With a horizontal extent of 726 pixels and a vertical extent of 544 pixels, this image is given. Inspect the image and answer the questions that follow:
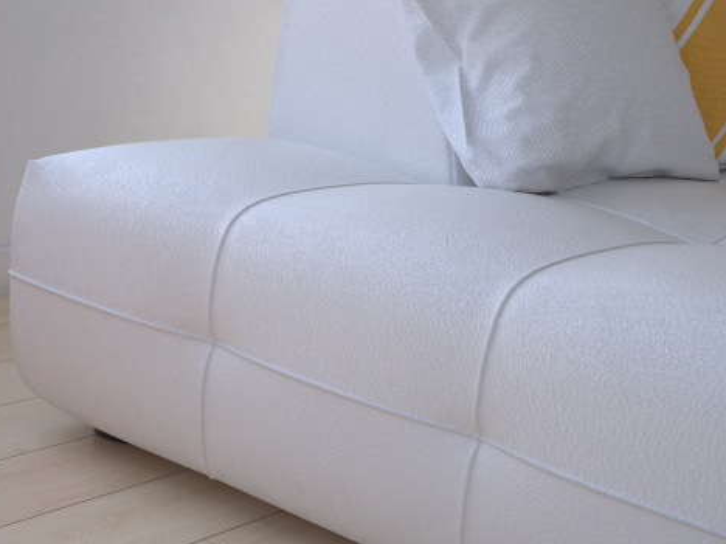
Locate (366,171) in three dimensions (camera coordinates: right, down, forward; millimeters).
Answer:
(5, -147, 2020)

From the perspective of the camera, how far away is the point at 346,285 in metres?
1.60

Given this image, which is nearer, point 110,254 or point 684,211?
point 110,254

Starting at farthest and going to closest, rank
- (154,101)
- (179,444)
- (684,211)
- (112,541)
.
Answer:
(154,101) > (684,211) > (179,444) > (112,541)

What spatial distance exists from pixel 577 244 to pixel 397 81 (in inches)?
23.9

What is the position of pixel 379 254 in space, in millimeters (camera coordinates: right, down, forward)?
(18, -20, 1601)

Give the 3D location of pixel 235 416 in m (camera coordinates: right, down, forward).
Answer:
(-0.16, 0.18, 1.74)

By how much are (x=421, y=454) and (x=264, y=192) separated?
17.4 inches

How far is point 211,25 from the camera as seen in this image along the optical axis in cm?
305

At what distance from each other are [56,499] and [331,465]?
15.9 inches

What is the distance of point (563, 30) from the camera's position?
6.60 ft

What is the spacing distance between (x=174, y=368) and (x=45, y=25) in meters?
1.15

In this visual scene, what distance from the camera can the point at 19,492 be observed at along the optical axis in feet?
5.92

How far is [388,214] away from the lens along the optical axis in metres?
1.69

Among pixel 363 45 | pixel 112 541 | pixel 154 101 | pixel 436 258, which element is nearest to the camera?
pixel 436 258

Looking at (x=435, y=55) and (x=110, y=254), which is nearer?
(x=110, y=254)

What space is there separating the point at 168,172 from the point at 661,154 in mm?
770

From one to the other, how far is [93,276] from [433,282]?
55 cm

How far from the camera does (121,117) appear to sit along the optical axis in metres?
2.90

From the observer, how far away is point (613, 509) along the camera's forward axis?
140 centimetres

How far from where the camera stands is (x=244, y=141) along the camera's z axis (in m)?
2.07

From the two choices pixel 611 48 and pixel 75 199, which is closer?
pixel 75 199

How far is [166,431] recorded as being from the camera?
1.83m
